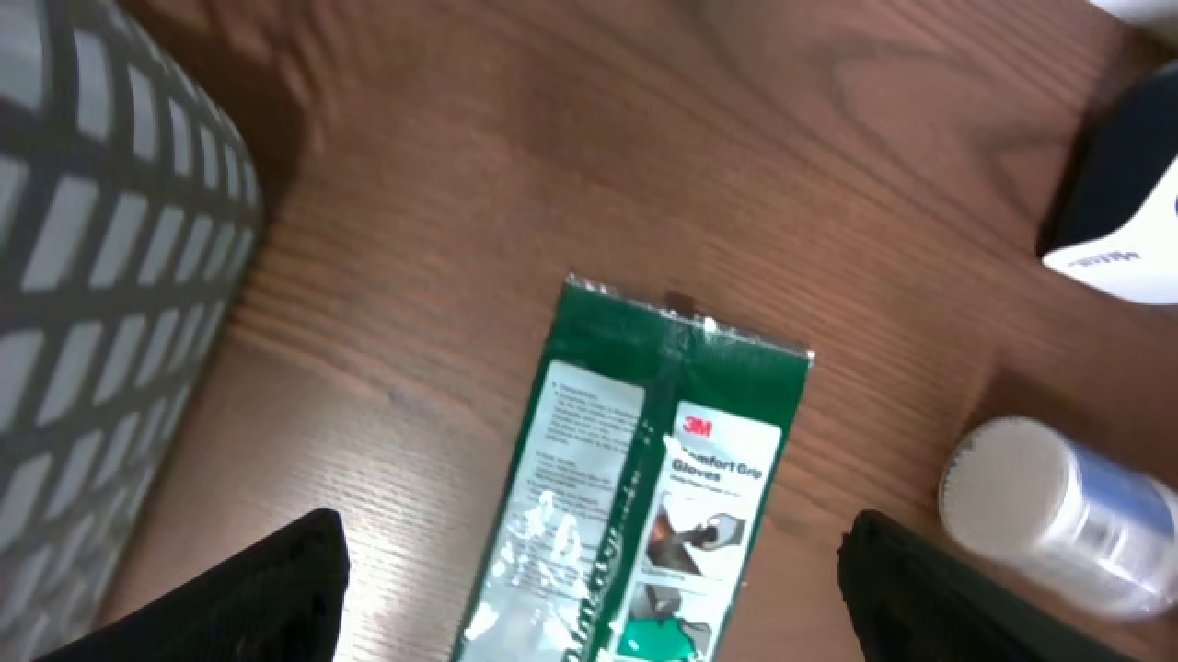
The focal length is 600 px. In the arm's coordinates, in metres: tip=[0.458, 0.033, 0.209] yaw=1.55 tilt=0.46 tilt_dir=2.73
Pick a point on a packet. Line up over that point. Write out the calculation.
Packet: at (665, 392)
Going straight down, the gripper lands at: (514, 381)
Offset right in the picture ≈ 0.076 m
Offset up in the picture ≈ -0.006 m
Picture right, in the arm's axes = (cos(yaw), sin(yaw)) = (cos(1.55), sin(1.55)) = (0.021, 1.000)
Picture up, in the arm's axes = (-sin(yaw), cos(yaw)) = (-1.000, 0.021)
Move = offset right × picture right + offset up × picture up = 0.076 × (0.021, 1.000) + (-0.006) × (-1.000, 0.021) = (0.008, 0.076) m
Target = tip + move = (0.458, 0.033) + (0.008, 0.076) = (0.466, 0.109) m
Length of the move = √(0.008² + 0.076²) = 0.076 m
Lined up already (within 0.02 m)? 0.076 ≥ 0.02, so no
